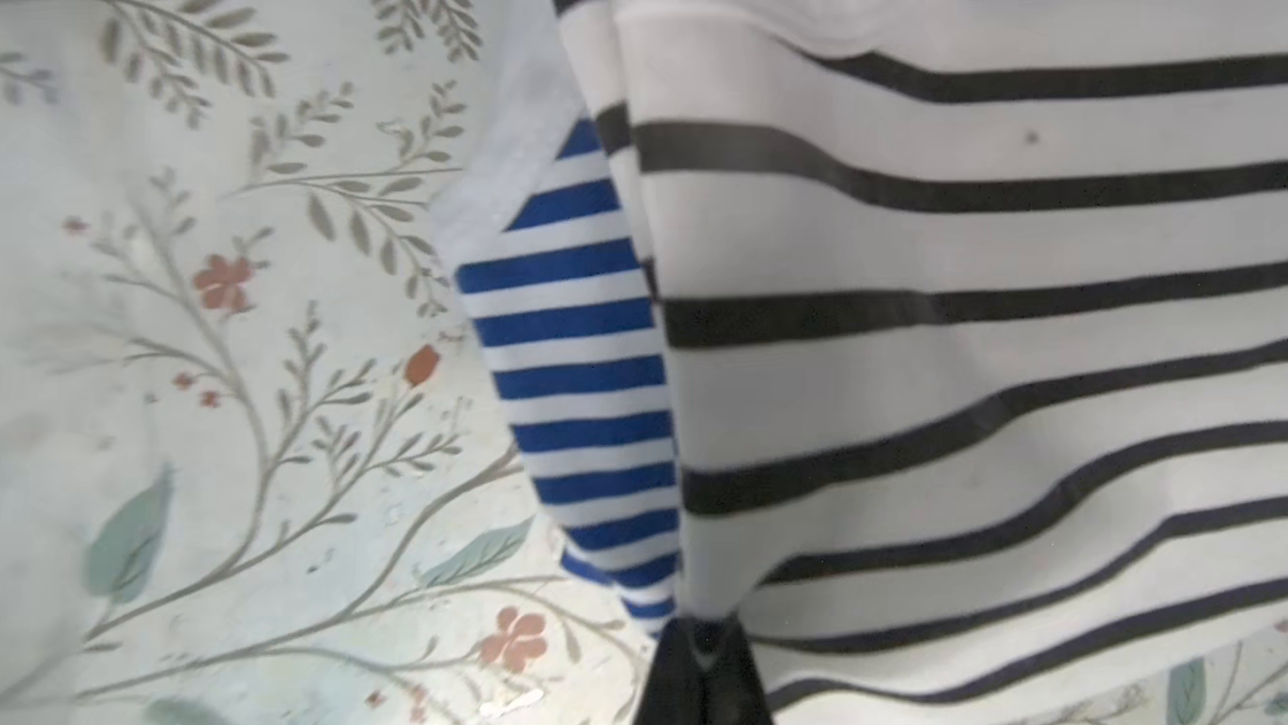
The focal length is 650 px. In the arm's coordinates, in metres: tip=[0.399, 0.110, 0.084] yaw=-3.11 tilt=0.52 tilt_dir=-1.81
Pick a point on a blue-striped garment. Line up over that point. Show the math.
Blue-striped garment: at (565, 343)
Going straight down, the gripper lands at: (673, 509)
Offset right in the picture ≈ -0.025 m
Offset up in the picture ≈ 0.043 m
Picture right, in the arm's axes = (cos(yaw), sin(yaw)) = (cos(-3.11), sin(-3.11)) = (-1.000, -0.032)
Picture up, in the arm's axes = (-sin(yaw), cos(yaw)) = (0.032, -1.000)
Move = offset right · picture right + offset up · picture up = -0.025 · (-1.000, -0.032) + 0.043 · (0.032, -1.000) = (0.026, -0.042) m
Target = tip + move = (0.399, 0.110) + (0.026, -0.042) = (0.425, 0.068) m
Length of the move = √(0.026² + (-0.042)²) = 0.049 m
Lined up before moving (within 0.02 m)? 0.049 ≥ 0.02, so no
